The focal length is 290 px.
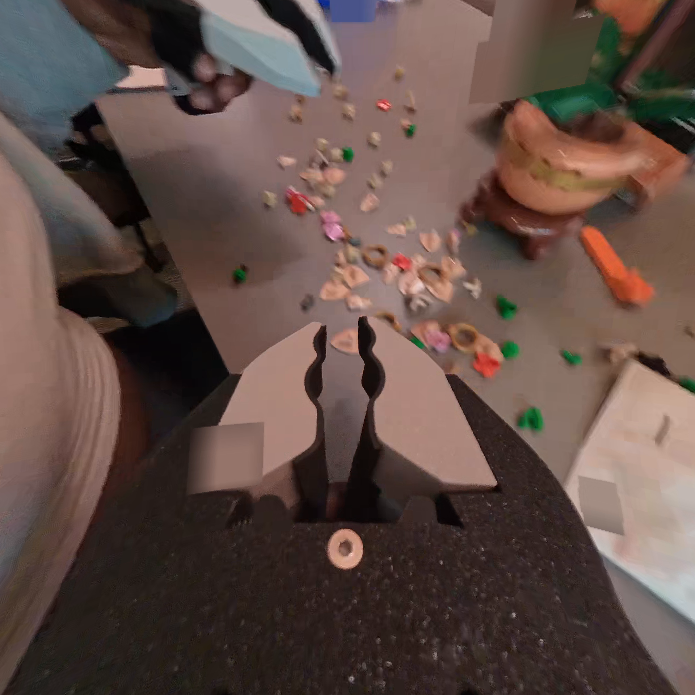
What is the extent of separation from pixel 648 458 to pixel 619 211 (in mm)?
222

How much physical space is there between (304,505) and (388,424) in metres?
0.087

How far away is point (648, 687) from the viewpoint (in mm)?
39

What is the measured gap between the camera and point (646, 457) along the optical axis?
0.488 ft

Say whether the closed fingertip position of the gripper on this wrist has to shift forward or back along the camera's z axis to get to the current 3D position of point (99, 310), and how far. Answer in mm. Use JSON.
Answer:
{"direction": "forward", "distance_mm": 136}

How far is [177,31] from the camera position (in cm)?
14.3

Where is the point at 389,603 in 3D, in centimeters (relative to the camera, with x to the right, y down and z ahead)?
(0.6, 3.8, 4.3)

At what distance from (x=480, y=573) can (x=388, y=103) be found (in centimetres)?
38.7

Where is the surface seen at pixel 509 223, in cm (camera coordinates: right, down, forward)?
(11.5, -8.8, 20.7)

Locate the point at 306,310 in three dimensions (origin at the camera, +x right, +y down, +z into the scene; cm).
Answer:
(-2.6, -2.4, 18.8)

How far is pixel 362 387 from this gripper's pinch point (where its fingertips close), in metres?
0.041

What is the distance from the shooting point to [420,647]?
0.130ft

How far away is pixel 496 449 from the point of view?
71 millimetres

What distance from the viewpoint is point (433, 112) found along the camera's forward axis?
0.309m

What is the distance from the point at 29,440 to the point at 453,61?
53.6cm

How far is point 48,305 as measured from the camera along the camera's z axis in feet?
0.443

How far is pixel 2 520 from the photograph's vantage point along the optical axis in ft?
0.340

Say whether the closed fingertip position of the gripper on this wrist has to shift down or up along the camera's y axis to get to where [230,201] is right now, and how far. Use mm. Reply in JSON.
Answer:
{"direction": "up", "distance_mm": 103}

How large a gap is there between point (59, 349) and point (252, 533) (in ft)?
0.514

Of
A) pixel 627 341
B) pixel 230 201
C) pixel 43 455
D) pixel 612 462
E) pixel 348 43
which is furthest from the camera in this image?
pixel 348 43

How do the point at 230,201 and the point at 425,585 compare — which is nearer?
the point at 425,585

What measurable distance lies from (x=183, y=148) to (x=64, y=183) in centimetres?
9.2

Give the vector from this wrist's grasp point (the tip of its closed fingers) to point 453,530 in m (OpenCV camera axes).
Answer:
(0.020, 0.043, -0.091)

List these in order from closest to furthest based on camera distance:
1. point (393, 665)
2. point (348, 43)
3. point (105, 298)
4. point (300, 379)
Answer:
point (393, 665), point (300, 379), point (105, 298), point (348, 43)

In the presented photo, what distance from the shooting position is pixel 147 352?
10.09 inches

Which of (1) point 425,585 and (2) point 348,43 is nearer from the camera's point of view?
(1) point 425,585

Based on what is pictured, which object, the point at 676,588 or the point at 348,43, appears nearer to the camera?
the point at 676,588
